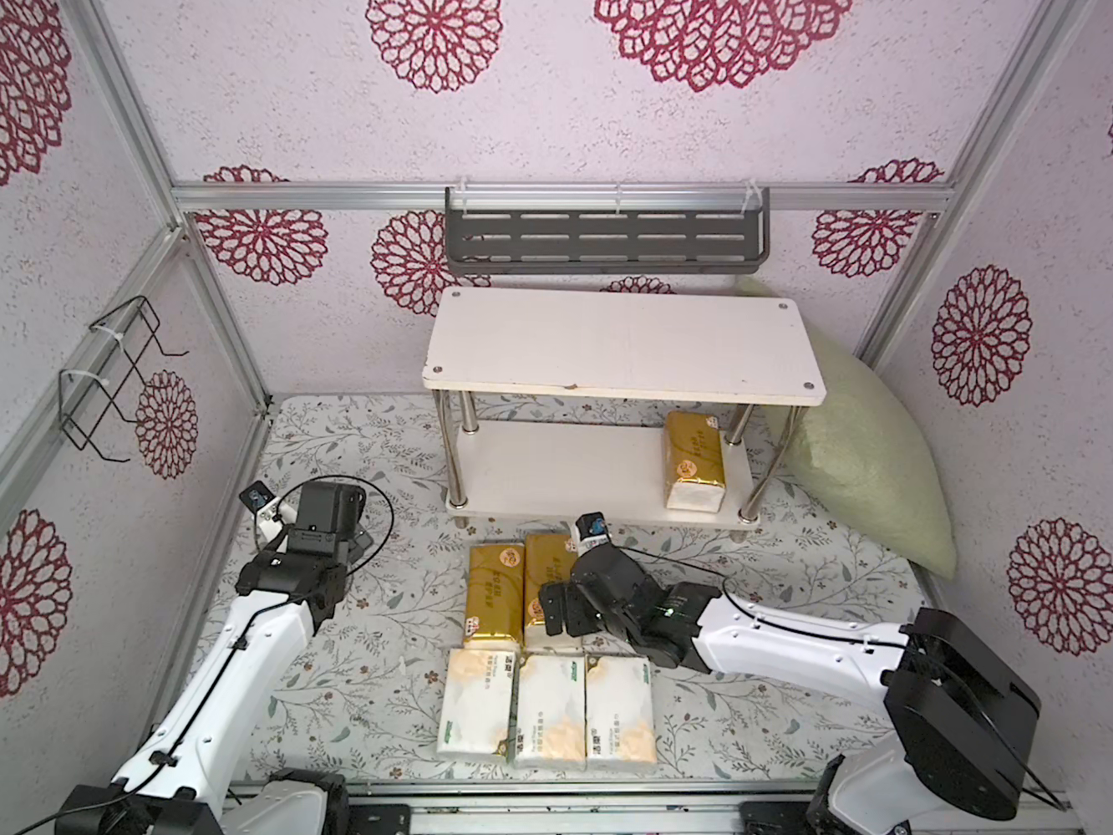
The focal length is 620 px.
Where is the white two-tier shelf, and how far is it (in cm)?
(755, 347), 81.3 cm
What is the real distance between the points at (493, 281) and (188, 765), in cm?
86.6
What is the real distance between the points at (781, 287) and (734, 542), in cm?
46.6
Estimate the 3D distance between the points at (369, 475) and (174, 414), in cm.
32.4
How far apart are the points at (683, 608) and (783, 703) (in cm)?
36.1
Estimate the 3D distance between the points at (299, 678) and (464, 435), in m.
0.464
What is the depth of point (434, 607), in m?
0.958
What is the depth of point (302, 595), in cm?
54.8
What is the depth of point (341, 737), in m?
0.836
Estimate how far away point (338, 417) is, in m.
1.213
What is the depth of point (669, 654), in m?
0.610
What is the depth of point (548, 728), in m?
0.784
